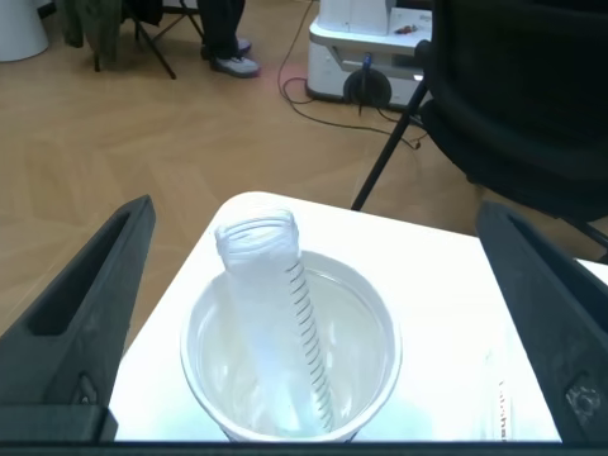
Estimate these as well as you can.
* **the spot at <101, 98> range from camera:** 1.85 m
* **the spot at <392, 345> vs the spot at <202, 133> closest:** the spot at <392, 345>
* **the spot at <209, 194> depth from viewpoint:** 1.40 m
